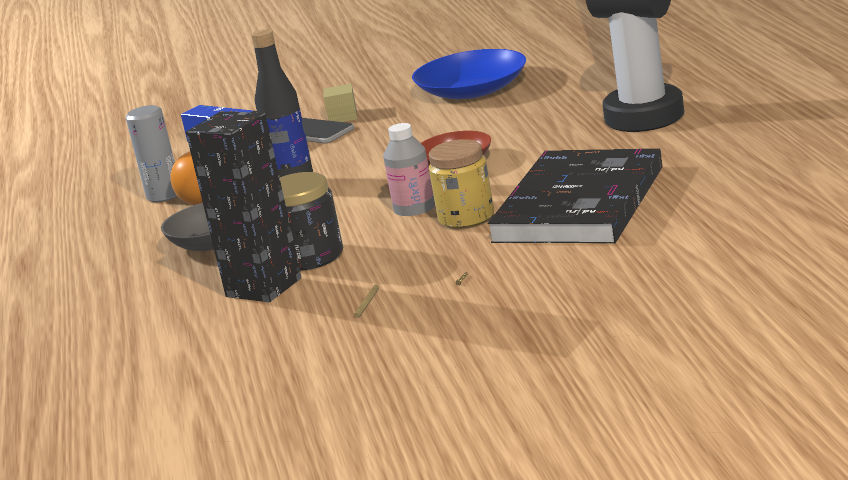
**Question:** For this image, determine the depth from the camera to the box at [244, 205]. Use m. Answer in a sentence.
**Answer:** Along the camera's viewing axis, the box at [244, 205] is 1.93 m out.

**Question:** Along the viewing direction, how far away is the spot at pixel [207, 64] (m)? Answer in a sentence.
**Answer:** Along the camera's viewing axis, the spot at pixel [207, 64] is 2.98 m out.

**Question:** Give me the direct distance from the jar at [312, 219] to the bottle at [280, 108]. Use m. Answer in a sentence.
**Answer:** From the jar at [312, 219] to the bottle at [280, 108] it is 0.29 m.

